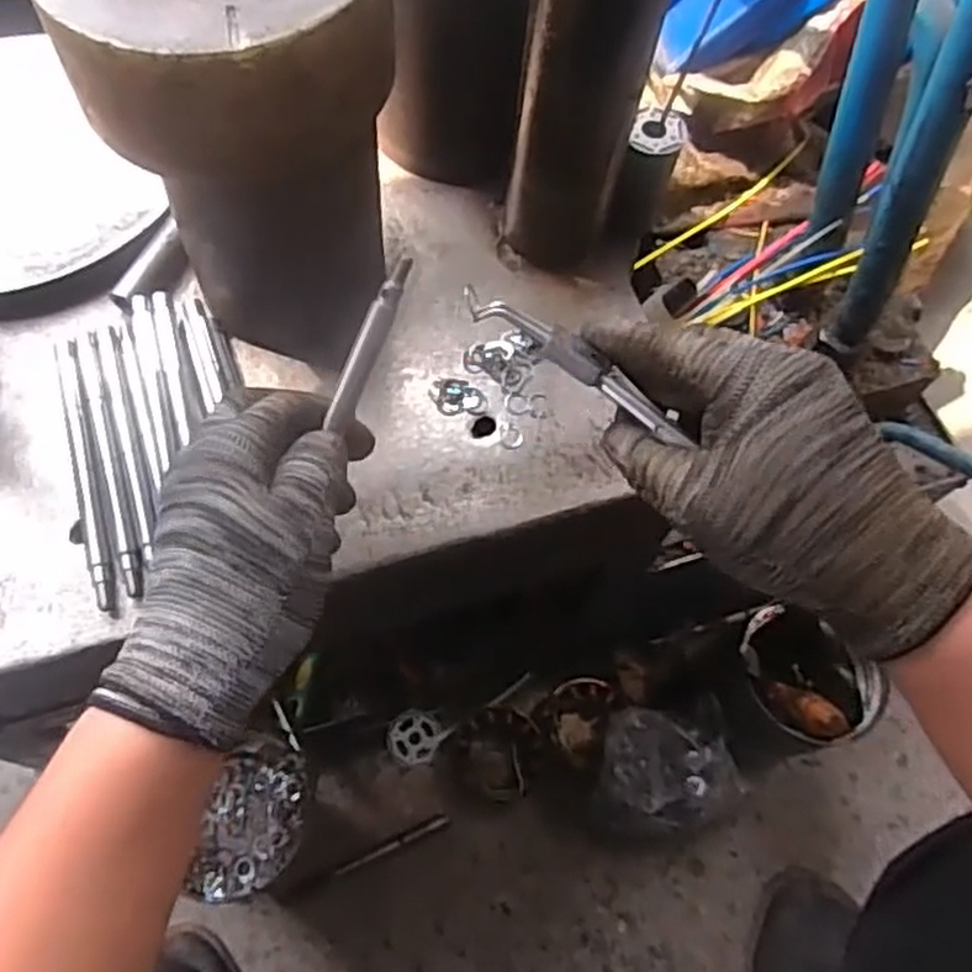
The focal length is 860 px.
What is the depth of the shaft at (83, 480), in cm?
46.4
